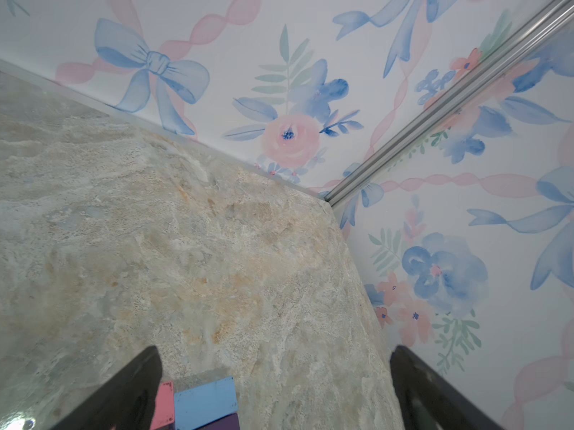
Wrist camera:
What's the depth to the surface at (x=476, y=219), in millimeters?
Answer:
approximately 475mm
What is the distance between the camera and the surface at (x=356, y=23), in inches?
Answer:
approximately 14.7in
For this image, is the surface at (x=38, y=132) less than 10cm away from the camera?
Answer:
no
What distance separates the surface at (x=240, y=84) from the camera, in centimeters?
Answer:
approximately 39.3cm
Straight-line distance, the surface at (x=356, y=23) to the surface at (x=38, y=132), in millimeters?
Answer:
approximately 436mm
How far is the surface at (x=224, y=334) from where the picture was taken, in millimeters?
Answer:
approximately 275mm
